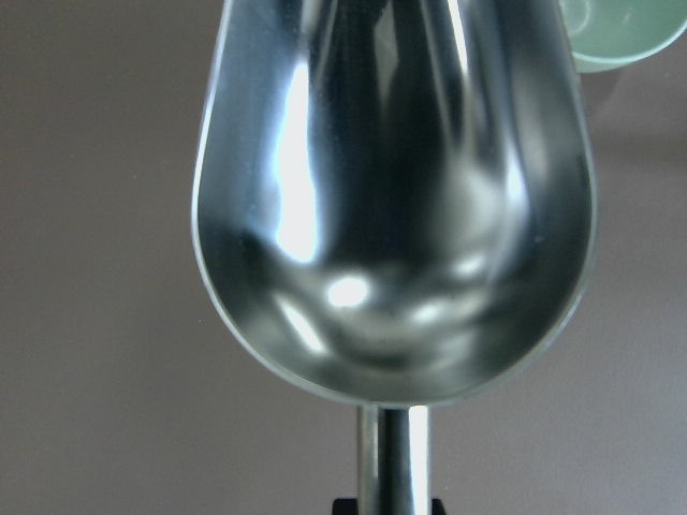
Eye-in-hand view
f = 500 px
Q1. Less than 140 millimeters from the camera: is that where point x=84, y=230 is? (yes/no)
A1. No

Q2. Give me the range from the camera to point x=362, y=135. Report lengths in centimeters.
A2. 18.0 centimeters

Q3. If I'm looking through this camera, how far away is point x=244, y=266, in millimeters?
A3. 173 millimeters

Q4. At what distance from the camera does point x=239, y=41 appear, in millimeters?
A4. 165 millimeters

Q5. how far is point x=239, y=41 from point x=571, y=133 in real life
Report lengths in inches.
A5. 4.6 inches

